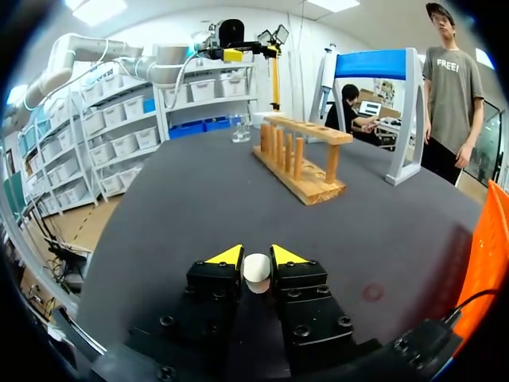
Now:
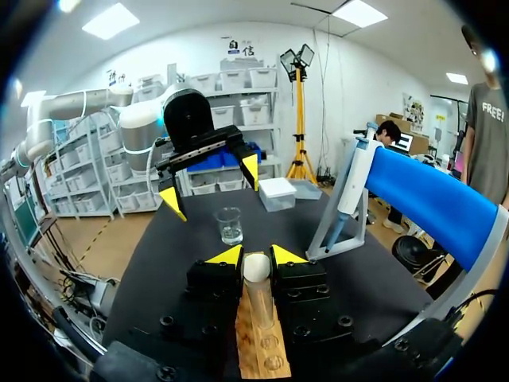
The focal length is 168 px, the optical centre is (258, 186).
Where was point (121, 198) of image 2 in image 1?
[104, 180]
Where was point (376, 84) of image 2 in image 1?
hidden
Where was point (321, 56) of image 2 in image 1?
[294, 38]
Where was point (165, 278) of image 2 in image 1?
[186, 163]
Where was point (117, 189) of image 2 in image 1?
[100, 172]
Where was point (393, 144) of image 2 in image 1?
[362, 111]
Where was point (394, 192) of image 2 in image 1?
[351, 69]
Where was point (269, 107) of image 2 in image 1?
[246, 80]
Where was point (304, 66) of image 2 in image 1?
[279, 44]
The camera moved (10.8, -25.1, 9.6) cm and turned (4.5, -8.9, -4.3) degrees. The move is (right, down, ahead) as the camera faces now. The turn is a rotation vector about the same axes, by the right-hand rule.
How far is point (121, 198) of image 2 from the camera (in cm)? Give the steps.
Same point in image 1: (104, 180)
Lens distortion: too large to triangulate
Depth ≈ 171.0 cm
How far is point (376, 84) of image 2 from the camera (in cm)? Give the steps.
Same point in image 1: hidden, so can't triangulate
Depth ≈ 219.2 cm
